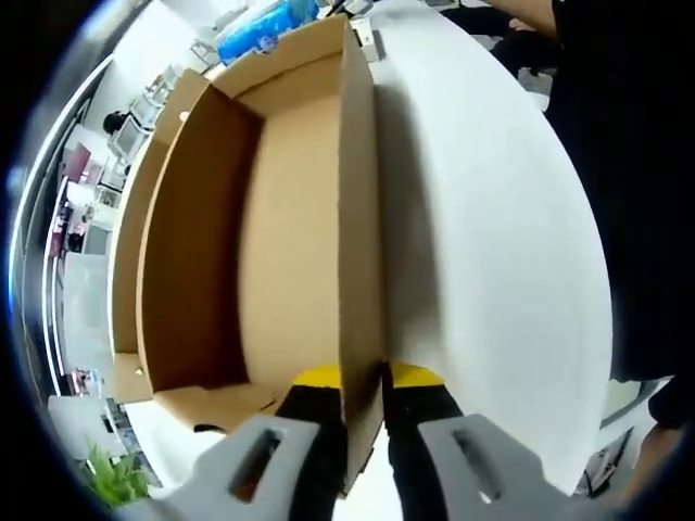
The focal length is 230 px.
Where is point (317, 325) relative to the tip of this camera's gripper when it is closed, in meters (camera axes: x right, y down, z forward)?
(-0.032, -0.005, 0.038)

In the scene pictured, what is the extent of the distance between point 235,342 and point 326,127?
0.22 m

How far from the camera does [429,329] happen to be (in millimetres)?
140

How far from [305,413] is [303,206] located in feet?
0.49

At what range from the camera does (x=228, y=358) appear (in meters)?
0.18

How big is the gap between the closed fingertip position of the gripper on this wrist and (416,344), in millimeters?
40

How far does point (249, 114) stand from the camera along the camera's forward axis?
0.663 ft

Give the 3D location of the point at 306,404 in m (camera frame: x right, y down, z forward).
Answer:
(-0.021, 0.051, 0.070)

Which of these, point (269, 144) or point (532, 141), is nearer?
point (532, 141)

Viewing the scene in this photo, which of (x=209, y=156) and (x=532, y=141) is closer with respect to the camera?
(x=532, y=141)

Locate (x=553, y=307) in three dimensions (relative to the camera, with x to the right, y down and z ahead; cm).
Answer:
(13.0, 3.0, 11.6)

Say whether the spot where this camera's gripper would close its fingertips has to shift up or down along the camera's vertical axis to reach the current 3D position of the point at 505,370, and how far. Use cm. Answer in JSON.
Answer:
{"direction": "down", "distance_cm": 2.1}

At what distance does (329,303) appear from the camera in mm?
161

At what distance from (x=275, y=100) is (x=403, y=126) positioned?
147 millimetres

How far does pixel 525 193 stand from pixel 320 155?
166 millimetres

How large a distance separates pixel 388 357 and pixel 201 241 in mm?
192

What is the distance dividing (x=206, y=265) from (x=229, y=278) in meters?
0.03

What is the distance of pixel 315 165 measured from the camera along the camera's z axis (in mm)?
177

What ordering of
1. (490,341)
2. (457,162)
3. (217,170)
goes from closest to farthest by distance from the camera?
(490,341), (457,162), (217,170)

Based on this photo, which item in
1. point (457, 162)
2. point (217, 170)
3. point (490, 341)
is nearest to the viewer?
point (490, 341)

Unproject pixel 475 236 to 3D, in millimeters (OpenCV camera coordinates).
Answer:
(74, -18, 140)

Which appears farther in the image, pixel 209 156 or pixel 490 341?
pixel 209 156

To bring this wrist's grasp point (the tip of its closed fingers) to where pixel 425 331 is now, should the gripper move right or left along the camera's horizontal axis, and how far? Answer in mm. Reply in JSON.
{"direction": "right", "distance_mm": 42}

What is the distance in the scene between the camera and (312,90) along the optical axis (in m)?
0.18

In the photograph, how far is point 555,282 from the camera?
11.8cm

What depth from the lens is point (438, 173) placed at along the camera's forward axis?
0.15m

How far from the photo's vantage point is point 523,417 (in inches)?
4.23
